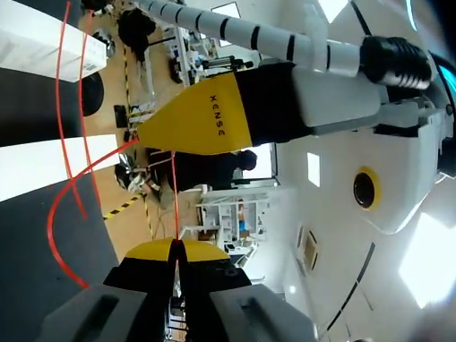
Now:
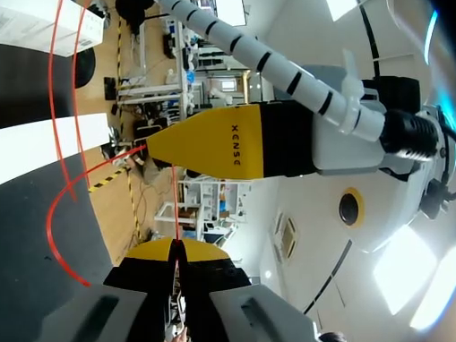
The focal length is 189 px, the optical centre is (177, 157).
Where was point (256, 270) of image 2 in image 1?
[280, 287]
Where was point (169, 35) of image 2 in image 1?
[174, 59]
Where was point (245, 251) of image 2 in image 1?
[268, 268]
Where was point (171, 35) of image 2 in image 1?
[176, 59]
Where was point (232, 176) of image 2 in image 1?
[219, 150]
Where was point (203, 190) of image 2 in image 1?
[222, 211]
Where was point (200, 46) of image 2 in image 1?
[205, 67]
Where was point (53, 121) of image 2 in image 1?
[62, 141]
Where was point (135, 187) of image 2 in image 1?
[152, 213]
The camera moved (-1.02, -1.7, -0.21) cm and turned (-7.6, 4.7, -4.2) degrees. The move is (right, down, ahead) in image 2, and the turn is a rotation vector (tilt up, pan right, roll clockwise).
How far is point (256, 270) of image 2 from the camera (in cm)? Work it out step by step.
In image 1: (280, 287)
Lens distortion: too large to triangulate
Depth ≈ 483.7 cm
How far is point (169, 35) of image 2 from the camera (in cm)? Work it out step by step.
In image 1: (174, 59)
Lens distortion: too large to triangulate
Depth ≈ 335.1 cm
